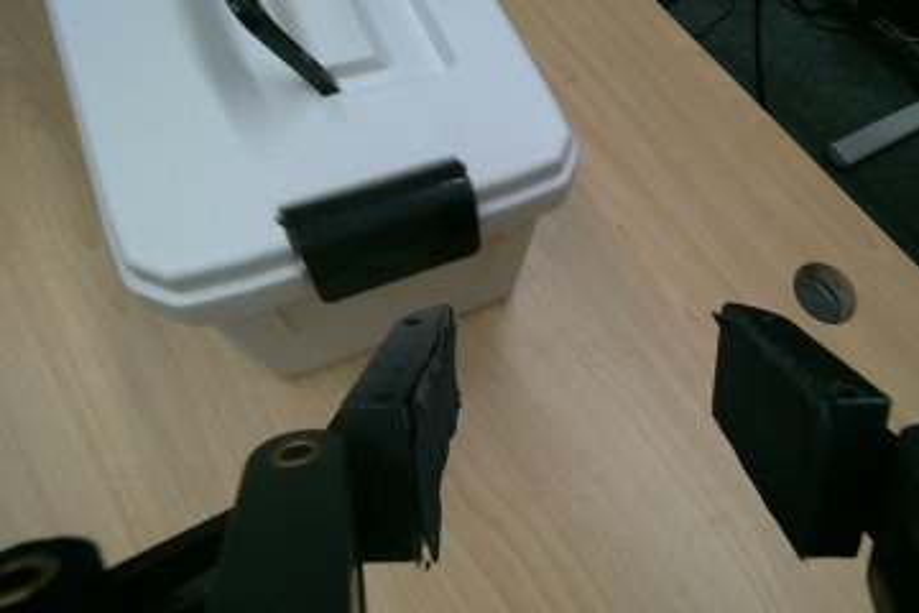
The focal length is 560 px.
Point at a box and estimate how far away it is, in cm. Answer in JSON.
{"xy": [243, 141], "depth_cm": 20.5}
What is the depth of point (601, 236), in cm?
38.4
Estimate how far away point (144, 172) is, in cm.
19.6
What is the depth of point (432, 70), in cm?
23.6
